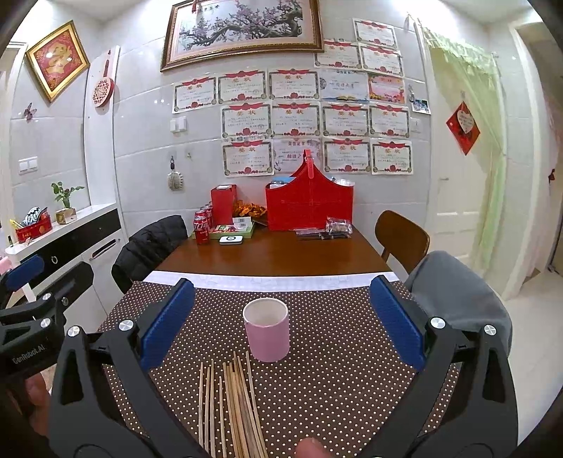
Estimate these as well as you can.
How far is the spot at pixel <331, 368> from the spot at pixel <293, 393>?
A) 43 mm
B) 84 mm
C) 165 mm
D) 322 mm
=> B
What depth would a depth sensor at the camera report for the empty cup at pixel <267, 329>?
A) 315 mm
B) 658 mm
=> A
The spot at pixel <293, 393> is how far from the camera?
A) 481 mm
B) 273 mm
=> B
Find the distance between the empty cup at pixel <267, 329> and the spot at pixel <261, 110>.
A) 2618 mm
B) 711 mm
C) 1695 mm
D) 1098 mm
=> D
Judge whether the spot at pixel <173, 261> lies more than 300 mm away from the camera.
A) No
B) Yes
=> B
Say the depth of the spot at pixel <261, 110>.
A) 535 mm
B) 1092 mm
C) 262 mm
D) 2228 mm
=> B
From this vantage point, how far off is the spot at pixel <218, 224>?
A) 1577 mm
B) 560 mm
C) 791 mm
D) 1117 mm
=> D
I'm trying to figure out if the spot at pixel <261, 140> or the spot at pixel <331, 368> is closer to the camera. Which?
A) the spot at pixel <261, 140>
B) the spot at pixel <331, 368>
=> B
